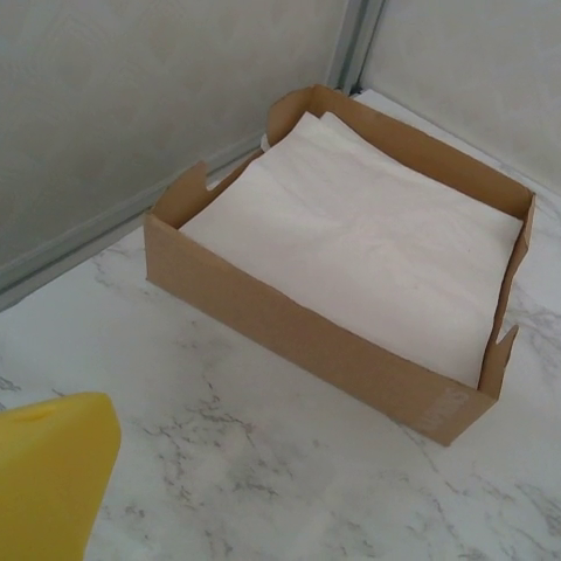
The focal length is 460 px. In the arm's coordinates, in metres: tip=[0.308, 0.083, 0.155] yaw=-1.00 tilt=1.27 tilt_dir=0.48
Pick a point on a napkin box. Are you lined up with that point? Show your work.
Napkin box: pixel (310, 340)
Where the gripper would land if lowered vertically: below the image
Offset right in the image ≈ 0.011 m
Offset up in the image ≈ 0.097 m
Image right, in the arm's axes = (cos(yaw), sin(yaw)) = (cos(-1.00), sin(-1.00)) = (0.540, -0.841)
Image up, in the arm's axes = (-sin(yaw), cos(yaw)) = (0.841, 0.540)
Move = offset right × image right + offset up × image up = 0.011 × (0.540, -0.841) + 0.097 × (0.841, 0.540) = (0.088, 0.043) m
Goal = tip + move = (0.308, 0.083) + (0.088, 0.043) = (0.396, 0.126) m
Length of the move = √(0.088² + 0.043²) = 0.098 m
Lined up (within 0.02 m)? 0.098 ≥ 0.02, so no
